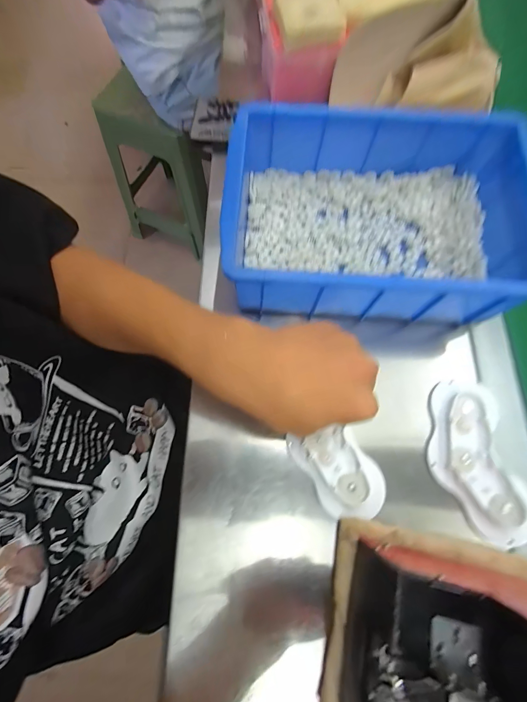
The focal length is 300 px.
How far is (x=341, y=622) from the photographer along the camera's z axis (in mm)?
244

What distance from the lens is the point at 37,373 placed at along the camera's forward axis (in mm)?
259

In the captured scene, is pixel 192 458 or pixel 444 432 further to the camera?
pixel 192 458

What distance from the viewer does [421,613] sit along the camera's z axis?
186mm

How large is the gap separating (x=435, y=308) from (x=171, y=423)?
0.305 metres

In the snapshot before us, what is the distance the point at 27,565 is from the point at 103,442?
0.376 ft

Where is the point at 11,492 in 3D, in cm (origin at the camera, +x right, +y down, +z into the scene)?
(-18.3, 10.3, 20.8)

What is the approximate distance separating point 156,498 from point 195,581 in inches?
9.31

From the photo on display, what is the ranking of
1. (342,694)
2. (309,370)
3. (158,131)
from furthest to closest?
(158,131) → (342,694) → (309,370)

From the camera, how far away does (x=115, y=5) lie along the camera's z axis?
1.991 ft

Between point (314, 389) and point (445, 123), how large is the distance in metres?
0.329

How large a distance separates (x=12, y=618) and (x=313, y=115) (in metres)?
0.527

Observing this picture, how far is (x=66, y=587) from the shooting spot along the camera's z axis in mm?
282

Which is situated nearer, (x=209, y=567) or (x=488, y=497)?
(x=488, y=497)

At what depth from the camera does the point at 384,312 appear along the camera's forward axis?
324mm

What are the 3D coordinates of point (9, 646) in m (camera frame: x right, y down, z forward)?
(-0.198, 0.231, 0.219)

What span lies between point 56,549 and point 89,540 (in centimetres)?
4.2

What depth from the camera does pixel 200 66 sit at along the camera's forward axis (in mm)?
671

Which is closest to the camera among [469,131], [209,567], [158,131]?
[469,131]

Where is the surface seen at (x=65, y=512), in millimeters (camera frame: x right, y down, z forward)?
(-178, 146, 259)

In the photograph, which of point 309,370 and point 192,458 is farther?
point 192,458

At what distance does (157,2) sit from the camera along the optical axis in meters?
0.614

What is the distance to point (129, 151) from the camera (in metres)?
1.343
